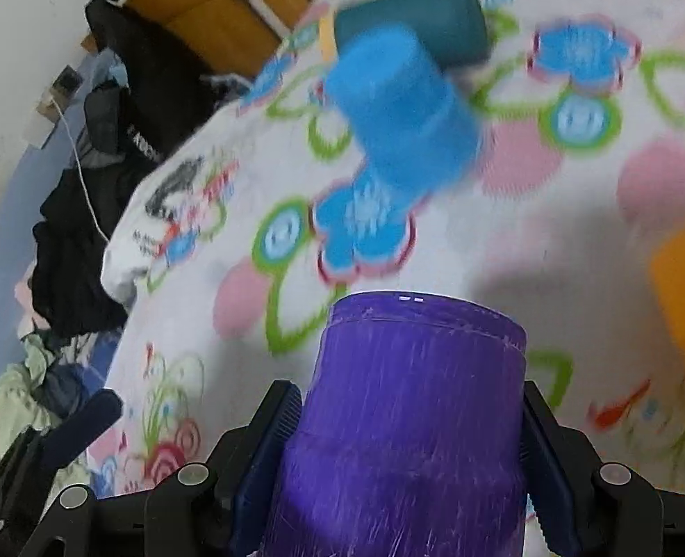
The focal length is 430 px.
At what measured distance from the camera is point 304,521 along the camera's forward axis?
0.073m

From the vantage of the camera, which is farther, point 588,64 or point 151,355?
point 151,355

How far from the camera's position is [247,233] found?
0.317 m

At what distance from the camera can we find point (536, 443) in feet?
0.270

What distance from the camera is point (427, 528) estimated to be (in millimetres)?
67

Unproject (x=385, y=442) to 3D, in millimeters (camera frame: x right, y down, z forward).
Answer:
(7, 31, 77)

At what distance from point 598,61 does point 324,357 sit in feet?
0.823

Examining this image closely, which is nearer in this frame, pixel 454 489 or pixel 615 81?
pixel 454 489

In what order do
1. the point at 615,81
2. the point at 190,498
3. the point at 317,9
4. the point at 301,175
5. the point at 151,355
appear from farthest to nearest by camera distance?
the point at 317,9 → the point at 151,355 → the point at 301,175 → the point at 615,81 → the point at 190,498

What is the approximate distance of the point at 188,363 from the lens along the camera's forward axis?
0.302 meters

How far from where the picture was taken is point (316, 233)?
276mm

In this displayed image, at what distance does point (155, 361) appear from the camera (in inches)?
12.84

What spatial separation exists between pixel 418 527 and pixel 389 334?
3.9cm

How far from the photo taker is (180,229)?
1.237 ft

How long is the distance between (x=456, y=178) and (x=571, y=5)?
0.182 m

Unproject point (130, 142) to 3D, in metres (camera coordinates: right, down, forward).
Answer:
(-0.474, -0.293, 0.829)

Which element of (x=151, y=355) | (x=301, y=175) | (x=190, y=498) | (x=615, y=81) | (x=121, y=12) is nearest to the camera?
(x=190, y=498)

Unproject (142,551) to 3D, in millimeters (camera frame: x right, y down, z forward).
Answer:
(-43, 54, 67)

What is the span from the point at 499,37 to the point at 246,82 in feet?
2.507

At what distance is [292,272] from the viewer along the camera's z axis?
0.902 ft

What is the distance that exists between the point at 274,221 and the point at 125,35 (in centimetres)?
72.5

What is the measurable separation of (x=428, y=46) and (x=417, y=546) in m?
0.270

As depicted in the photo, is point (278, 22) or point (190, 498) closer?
point (190, 498)
